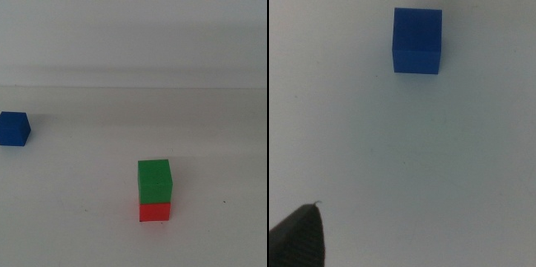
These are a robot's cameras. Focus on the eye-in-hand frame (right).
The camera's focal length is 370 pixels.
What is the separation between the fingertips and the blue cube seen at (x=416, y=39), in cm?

about 28 cm

